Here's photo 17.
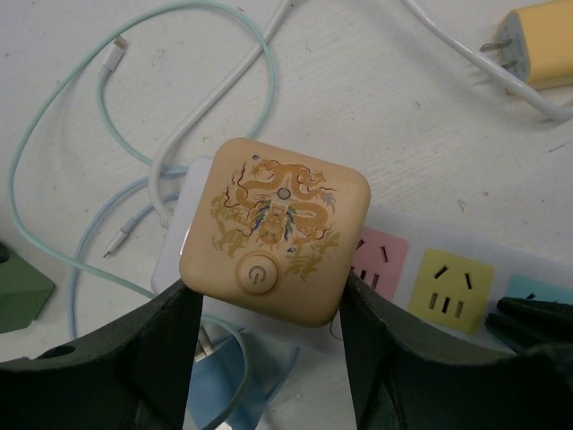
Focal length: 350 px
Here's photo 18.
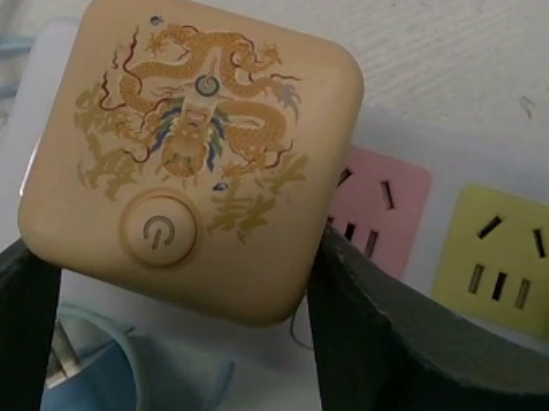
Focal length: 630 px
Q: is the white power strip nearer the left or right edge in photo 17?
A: right
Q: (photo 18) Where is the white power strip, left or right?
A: right
